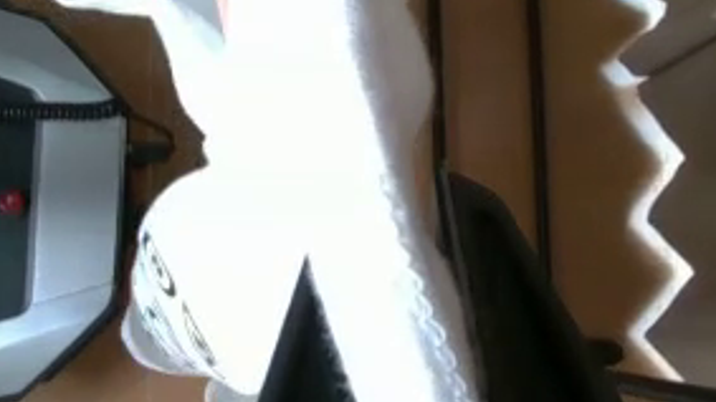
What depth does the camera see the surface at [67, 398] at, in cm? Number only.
114.3
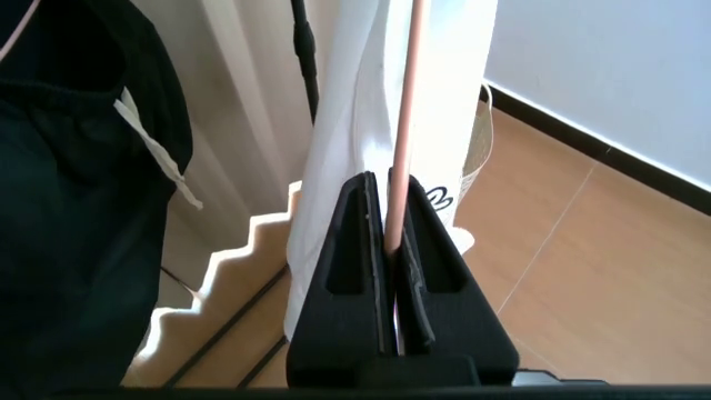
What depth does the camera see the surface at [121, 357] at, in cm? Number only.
41.8
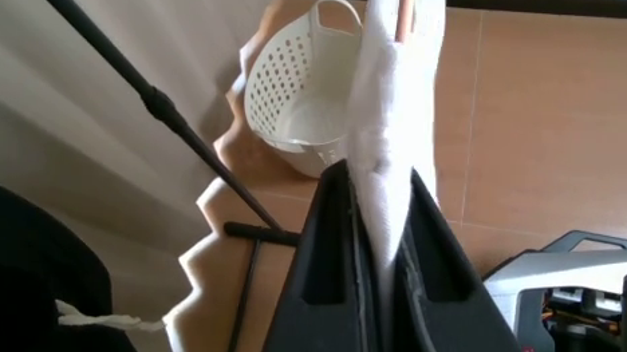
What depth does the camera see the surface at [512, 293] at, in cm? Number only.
97.2
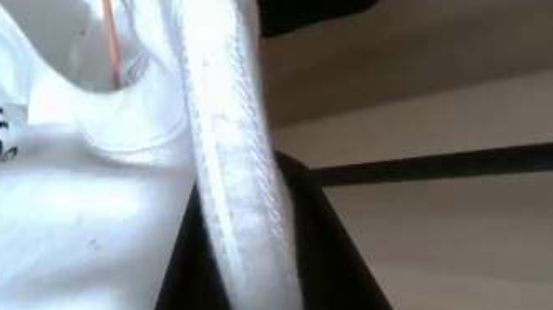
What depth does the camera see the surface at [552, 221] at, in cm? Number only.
66.7
